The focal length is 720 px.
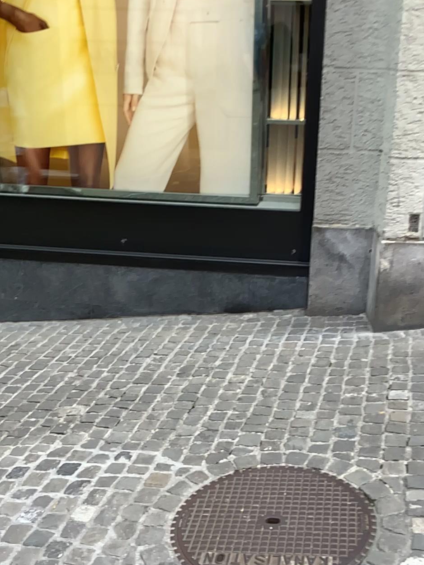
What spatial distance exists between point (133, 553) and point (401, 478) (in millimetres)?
1048

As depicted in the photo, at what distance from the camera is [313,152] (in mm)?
4333

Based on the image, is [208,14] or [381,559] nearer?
[381,559]

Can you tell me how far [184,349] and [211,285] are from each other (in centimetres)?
63

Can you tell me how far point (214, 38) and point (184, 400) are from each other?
220 cm

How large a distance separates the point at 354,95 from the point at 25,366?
244 cm

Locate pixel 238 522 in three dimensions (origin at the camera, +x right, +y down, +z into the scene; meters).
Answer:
(0.10, 0.87, 2.55)

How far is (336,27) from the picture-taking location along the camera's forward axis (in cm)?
408

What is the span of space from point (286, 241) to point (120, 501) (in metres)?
2.25

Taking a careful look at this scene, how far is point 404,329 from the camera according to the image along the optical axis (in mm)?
4136

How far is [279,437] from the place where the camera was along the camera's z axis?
310cm

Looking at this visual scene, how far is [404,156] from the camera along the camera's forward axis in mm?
3846

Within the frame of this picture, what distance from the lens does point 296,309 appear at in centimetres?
459

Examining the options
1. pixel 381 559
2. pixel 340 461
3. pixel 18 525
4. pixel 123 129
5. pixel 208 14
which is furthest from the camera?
pixel 123 129

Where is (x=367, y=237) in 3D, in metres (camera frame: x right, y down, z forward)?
(0.93, -0.27, 4.29)

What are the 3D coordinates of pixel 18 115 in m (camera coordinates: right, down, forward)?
(-1.23, -1.06, 4.72)

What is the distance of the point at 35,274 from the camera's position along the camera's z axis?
16.0 ft

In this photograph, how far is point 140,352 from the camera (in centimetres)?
421

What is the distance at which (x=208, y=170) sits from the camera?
4604mm

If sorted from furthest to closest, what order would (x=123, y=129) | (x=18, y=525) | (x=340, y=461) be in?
(x=123, y=129), (x=340, y=461), (x=18, y=525)

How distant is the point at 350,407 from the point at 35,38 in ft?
9.78

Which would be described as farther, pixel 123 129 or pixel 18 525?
pixel 123 129

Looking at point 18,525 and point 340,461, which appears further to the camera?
point 340,461
